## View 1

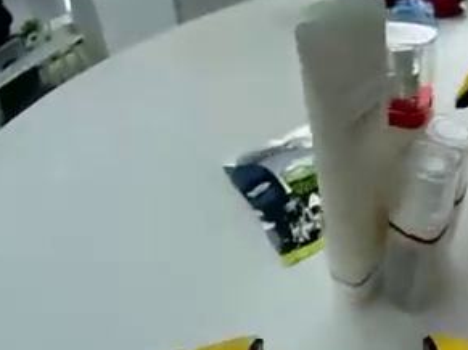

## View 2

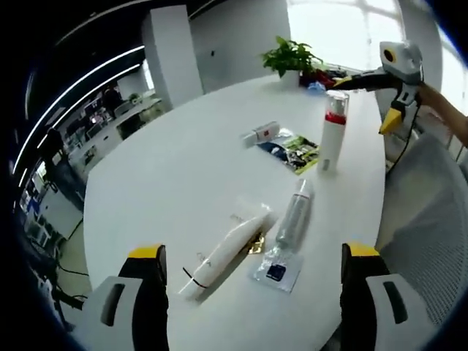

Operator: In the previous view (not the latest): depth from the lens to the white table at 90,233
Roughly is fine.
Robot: 349 mm.
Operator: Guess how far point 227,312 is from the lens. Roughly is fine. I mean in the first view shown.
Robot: Approximately 237 mm.
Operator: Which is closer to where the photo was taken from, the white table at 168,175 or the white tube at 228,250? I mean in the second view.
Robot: Pretty sure it's the white tube.
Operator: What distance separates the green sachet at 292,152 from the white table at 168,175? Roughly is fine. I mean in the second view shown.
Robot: roughly 320 mm
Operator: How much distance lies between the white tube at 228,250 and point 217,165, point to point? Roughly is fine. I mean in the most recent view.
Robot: Straight line: 221 mm.
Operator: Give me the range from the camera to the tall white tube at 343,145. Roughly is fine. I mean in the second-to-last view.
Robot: 129 mm.
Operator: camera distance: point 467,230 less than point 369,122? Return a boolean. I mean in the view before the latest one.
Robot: False
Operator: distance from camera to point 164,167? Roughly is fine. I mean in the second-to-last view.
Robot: About 406 mm.
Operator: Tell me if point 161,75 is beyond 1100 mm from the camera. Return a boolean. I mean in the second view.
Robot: True
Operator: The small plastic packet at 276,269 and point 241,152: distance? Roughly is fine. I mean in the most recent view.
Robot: That's roughly 285 mm.
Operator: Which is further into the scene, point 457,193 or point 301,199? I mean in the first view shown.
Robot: Probably point 301,199.
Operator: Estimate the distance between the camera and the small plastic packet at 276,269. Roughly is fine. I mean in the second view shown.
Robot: Around 183 mm.
